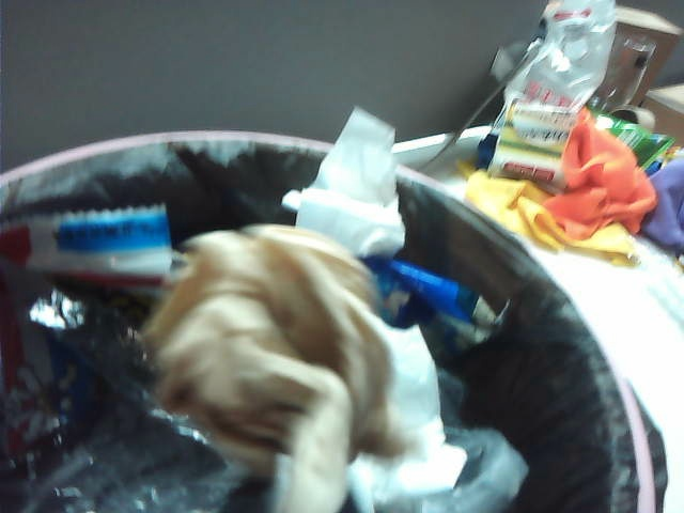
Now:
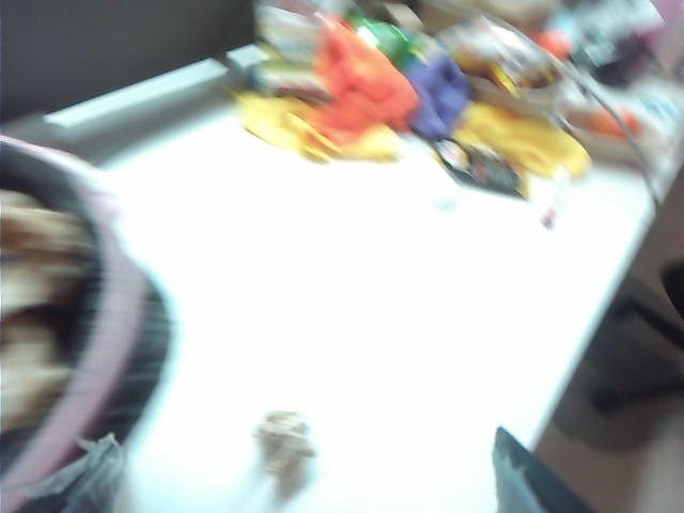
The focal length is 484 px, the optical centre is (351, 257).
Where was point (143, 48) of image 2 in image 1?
[397, 117]
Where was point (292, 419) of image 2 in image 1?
out of view
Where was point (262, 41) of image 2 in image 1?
[504, 125]
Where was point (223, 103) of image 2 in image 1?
[451, 172]
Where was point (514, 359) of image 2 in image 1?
out of view
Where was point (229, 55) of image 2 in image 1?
[459, 133]
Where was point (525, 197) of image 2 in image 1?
out of view
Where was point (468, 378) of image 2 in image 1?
out of view
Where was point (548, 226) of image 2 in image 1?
out of view
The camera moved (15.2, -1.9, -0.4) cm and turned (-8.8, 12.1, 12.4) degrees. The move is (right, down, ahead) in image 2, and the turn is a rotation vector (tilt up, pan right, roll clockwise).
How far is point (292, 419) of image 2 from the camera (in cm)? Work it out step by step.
In image 1: out of view, so can't triangulate
Estimated depth ~ 43.9 cm
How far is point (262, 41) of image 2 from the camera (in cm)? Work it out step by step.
In image 1: (504, 125)
Lens distortion: small
With the camera's turn undone = (504, 125) rotated by (8.8, -12.1, -12.4) degrees = (363, 28)
Parallax in x = 363 - 262 = 101 px
Pixels from centre = 363 - 351 = 12 px
Depth = (focal length * move right - pixels from centre * move ahead) / parallax = (484 * 15.2 - 12 * (-0.4)) / 101 = (7356.8 - (-4.8)) / 101 = 7361.6 / 101 = 72.9 cm
